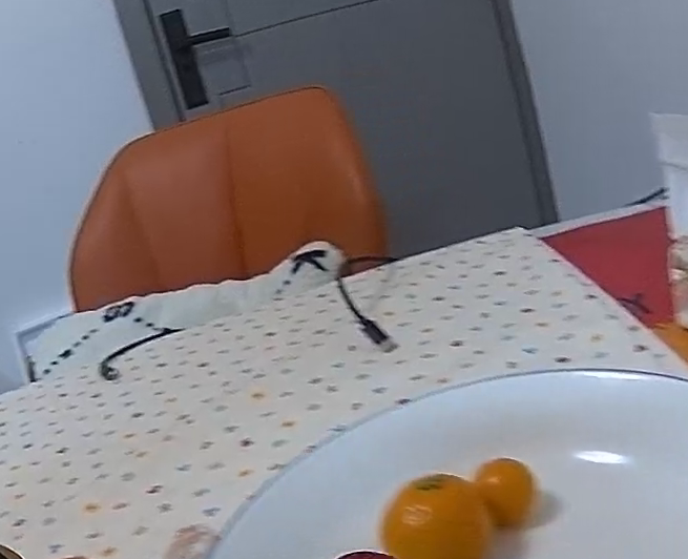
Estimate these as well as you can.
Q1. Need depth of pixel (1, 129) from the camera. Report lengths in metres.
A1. 1.727 metres

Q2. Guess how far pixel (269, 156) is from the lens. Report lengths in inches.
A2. 41.2 inches

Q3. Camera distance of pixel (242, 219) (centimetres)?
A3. 108.5 centimetres

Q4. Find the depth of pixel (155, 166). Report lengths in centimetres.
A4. 110.5 centimetres

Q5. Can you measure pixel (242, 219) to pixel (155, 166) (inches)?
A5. 6.0 inches

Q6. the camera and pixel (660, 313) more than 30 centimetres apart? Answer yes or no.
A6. yes

